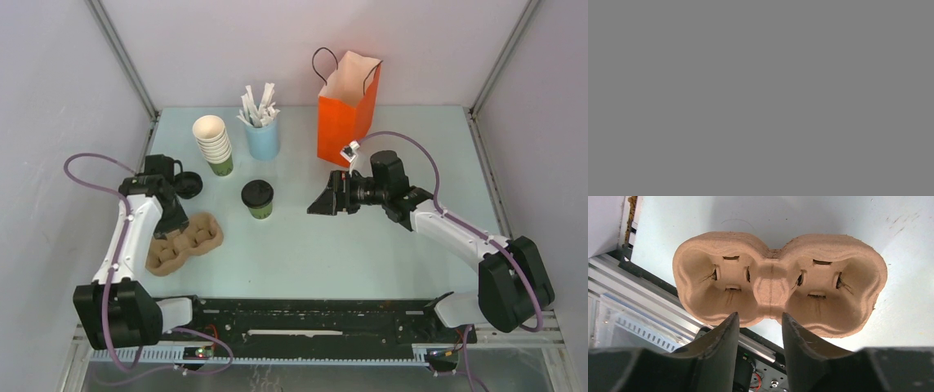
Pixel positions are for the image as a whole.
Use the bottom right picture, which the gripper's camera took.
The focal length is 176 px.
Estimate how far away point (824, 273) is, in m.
0.210
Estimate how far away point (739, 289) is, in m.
0.237
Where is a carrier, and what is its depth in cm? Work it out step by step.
Pixel: (779, 286)
Opposite edges: (675, 280), (883, 288)
Apparent size = √((883 - 675)² + (288 - 280)²) = 208 px
Actual size ≈ 21.3 cm
Depth = focal length · actual size / apparent size = 176 · 21.3 / 208 = 18.0 cm
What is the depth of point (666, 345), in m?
0.367
